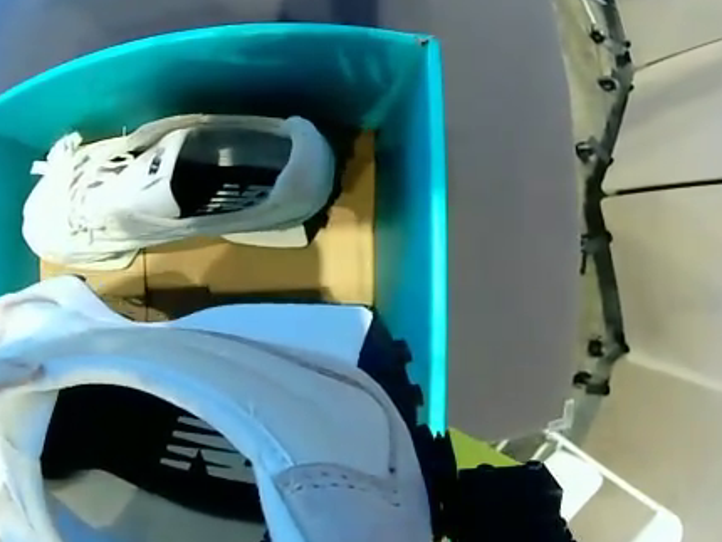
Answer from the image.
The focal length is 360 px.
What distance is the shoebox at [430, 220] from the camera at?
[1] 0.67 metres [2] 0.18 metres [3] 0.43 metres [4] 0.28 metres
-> [2]
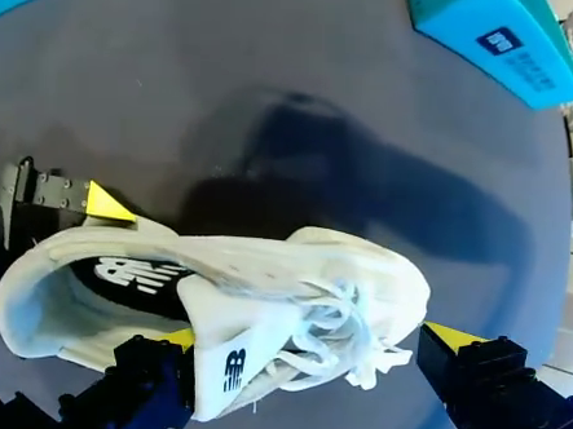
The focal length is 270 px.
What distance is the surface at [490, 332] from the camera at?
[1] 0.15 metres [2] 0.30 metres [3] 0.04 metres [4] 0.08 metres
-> [2]
